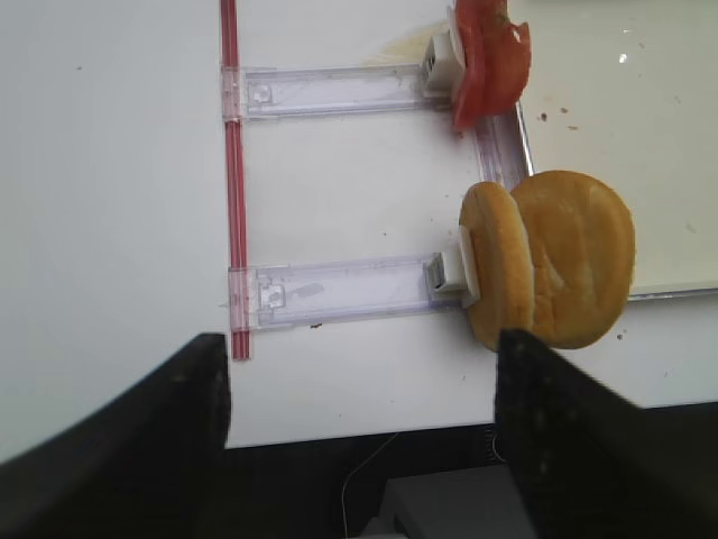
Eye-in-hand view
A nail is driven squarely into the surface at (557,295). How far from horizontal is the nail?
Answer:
27 deg
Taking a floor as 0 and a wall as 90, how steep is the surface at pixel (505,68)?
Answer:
44 deg
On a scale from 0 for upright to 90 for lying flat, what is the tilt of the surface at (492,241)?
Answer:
0 deg
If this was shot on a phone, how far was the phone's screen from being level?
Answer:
14 deg
